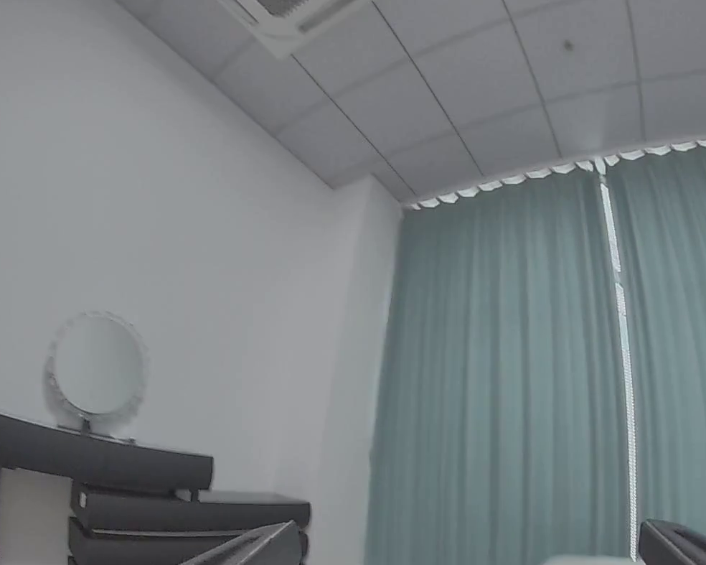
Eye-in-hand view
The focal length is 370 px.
Input: So how far away from us is pixel 494,407 in this picture?
(A) 3.52 m
(B) 6.33 m
(C) 1.09 m
(D) 1.95 m
Output: (D) 1.95 m
Input: Is the camera more than 2 m away from pixel 364,357?
(A) No
(B) Yes
Output: (B) Yes
Input: Given pixel 208,158 and pixel 164,342, return the one farther from the camera.
(A) pixel 208,158
(B) pixel 164,342
Output: (A) pixel 208,158
Input: the depth at pixel 420,121?
(A) 2.46 m
(B) 0.64 m
(C) 1.25 m
(D) 4.84 m
Output: (A) 2.46 m
Input: Can you tell if pixel 325,479 is more than 0.93 m away from the camera?
(A) No
(B) Yes
Output: (B) Yes
Input: Report the depth value at pixel 372,405.
(A) 1.69 m
(B) 3.72 m
(C) 2.51 m
(D) 5.53 m
Output: (C) 2.51 m
Input: how far is pixel 494,407 from pixel 164,342 in real life
(A) 3.37 m
(B) 0.57 m
(C) 1.03 m
(D) 1.87 m
Output: (D) 1.87 m
Input: Please estimate how far pixel 420,121 lies from pixel 364,357.
(A) 1.64 m
(B) 1.02 m
Output: (A) 1.64 m
